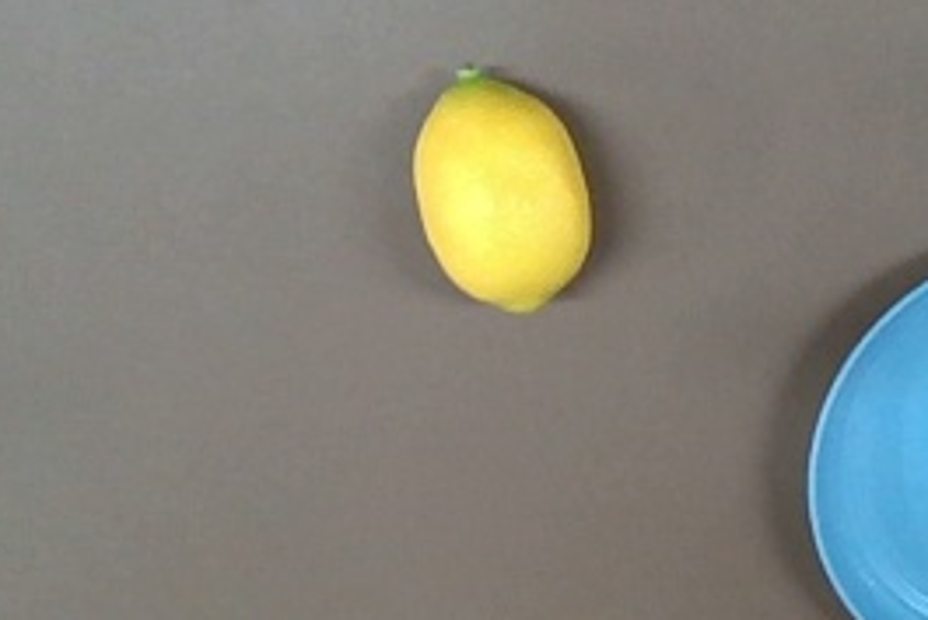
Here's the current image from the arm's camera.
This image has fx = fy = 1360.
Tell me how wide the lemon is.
~2.4 in.

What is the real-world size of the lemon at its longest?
~3.6 in.

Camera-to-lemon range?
~19.2 in.

